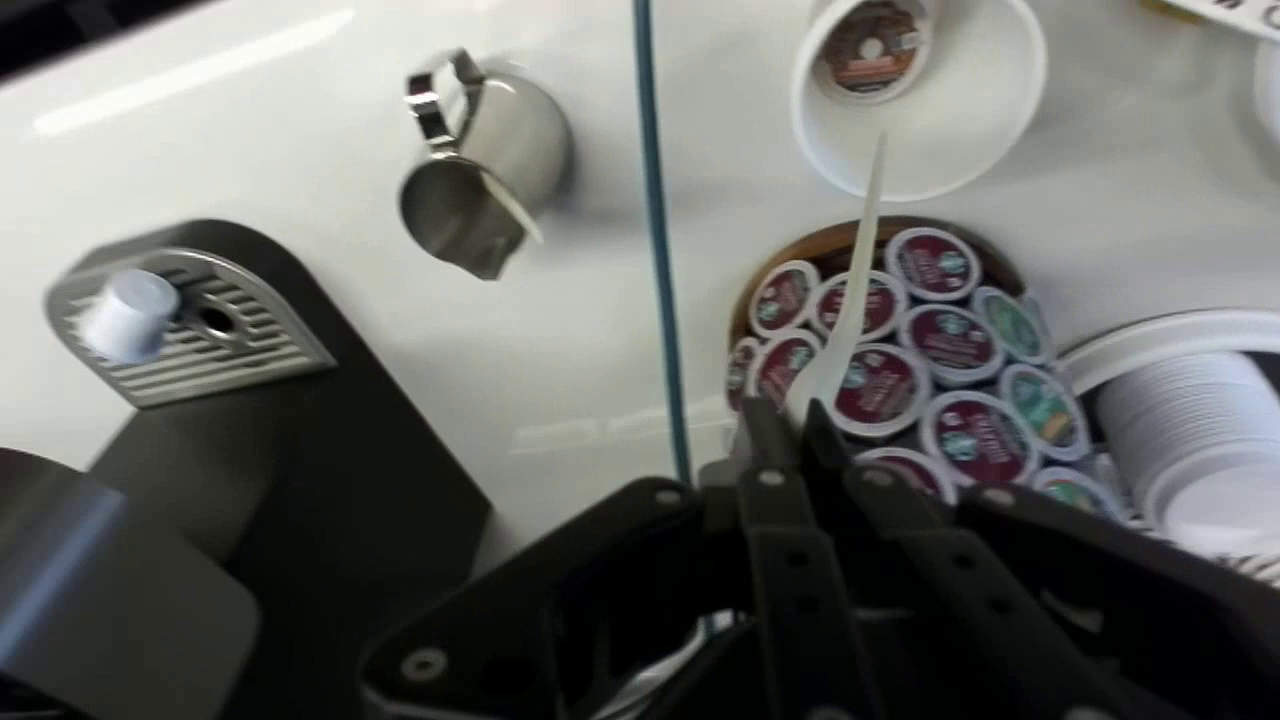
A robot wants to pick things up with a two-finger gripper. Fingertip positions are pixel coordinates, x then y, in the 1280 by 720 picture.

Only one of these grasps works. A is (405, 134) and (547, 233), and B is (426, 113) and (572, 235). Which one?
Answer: A

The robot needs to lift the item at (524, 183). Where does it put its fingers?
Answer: [[398, 137], [551, 236]]

